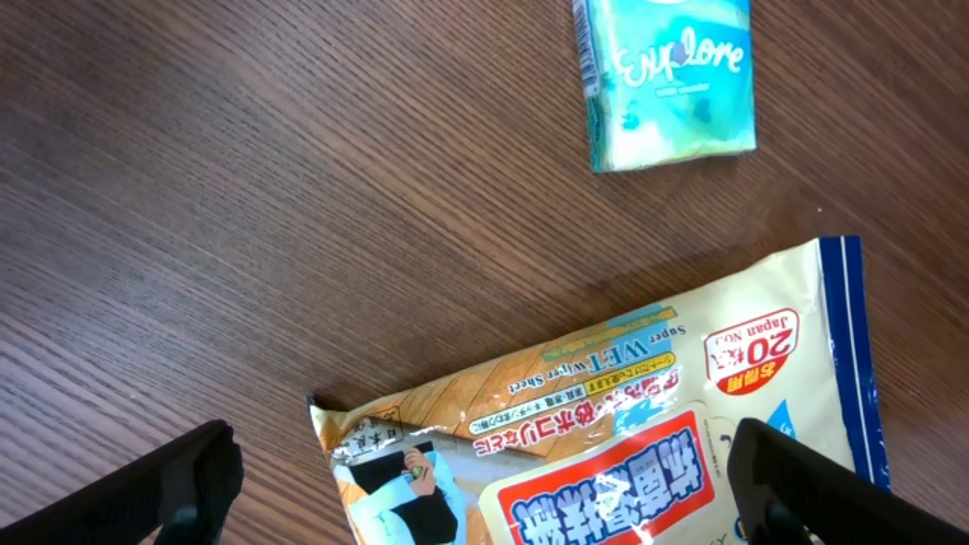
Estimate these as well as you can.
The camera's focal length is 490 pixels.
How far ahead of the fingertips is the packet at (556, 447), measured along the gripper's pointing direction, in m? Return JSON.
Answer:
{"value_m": 0.065}
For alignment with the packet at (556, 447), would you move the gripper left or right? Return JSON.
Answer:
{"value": "right"}
